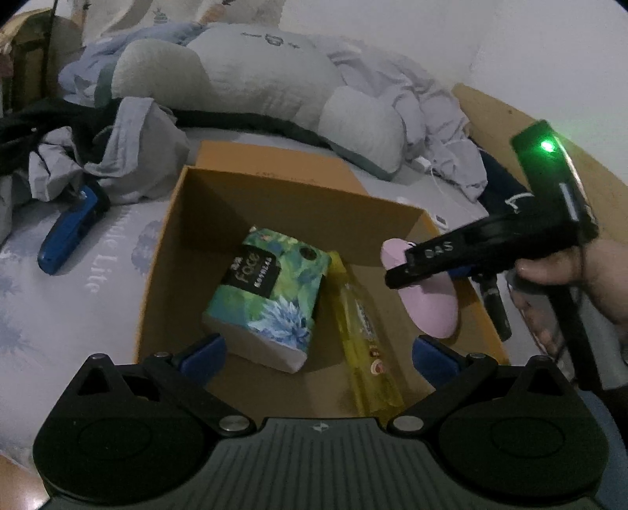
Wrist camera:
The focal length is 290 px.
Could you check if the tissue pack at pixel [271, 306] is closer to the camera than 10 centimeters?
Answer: no
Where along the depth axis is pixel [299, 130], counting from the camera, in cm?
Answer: About 69 centimeters from the camera.
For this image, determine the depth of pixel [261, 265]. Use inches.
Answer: Estimated at 11 inches.
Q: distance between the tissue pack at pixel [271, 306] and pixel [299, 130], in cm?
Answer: About 58 centimeters apart.
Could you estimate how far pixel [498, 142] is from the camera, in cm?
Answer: Its depth is about 108 centimeters.
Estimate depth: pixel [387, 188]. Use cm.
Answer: Close to 67 centimeters.
